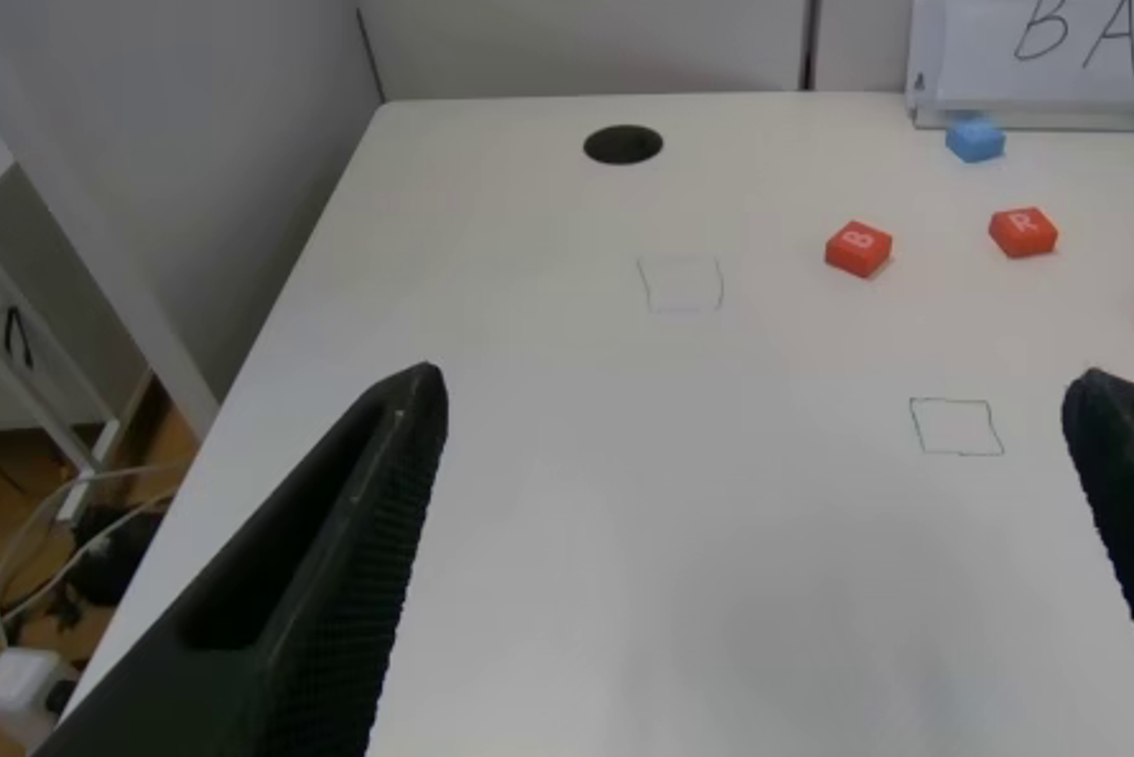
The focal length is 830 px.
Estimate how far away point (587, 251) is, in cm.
51.6
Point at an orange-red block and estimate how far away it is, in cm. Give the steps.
Position in the image: (1020, 225)
Edges: (992, 236), (1053, 228)
Size in pixels = √((1053 − 992)² + (236 − 228)²) = 62 px
Physical size ≈ 3.5 cm
Distance = focal length × physical size / size in pixels = 830 × 3.5 / 62 = 46.9 cm
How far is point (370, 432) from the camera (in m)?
0.106
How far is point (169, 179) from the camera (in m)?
0.471
